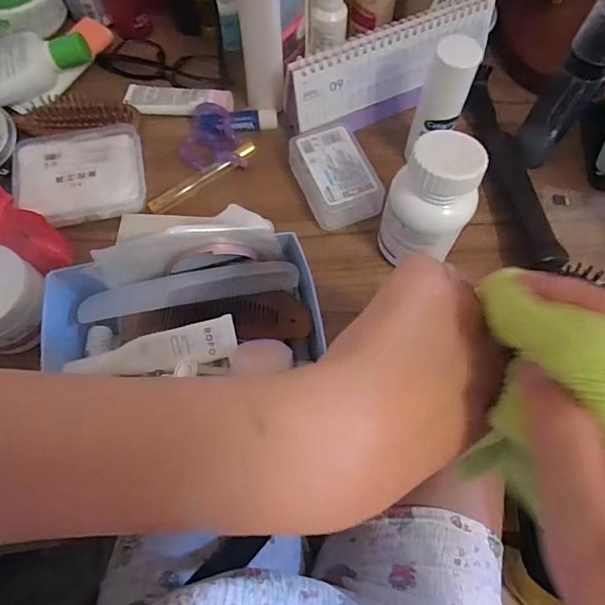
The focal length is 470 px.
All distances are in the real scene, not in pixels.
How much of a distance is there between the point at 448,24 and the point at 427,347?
0.382 m

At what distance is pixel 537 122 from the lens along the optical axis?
428 millimetres

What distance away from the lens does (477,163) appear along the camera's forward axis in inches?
12.55

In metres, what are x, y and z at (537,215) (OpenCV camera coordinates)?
(0.204, -0.076, 0.408)

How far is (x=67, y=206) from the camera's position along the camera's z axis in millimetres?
421

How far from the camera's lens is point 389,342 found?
0.556 feet

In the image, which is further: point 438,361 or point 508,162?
point 508,162

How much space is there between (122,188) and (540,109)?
0.382 m

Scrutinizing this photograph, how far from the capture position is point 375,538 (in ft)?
1.807

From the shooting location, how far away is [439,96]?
1.243 ft

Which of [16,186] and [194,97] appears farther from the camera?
[194,97]

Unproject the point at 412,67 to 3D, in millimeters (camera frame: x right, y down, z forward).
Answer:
(104, -222, 445)

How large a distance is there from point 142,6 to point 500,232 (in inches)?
17.45

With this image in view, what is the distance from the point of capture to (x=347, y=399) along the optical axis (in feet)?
0.528

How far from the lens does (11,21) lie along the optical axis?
1.621ft

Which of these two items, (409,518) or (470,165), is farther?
(409,518)

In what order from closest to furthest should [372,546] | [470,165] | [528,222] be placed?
[470,165] → [528,222] → [372,546]

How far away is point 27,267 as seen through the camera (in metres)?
0.356

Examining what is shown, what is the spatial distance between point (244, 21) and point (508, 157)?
0.269 m

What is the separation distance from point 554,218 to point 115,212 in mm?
408

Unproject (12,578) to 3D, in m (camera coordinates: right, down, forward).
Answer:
(-0.499, 0.474, 0.806)

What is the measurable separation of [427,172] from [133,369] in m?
0.239

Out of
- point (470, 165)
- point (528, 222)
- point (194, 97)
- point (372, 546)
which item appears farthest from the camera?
point (372, 546)
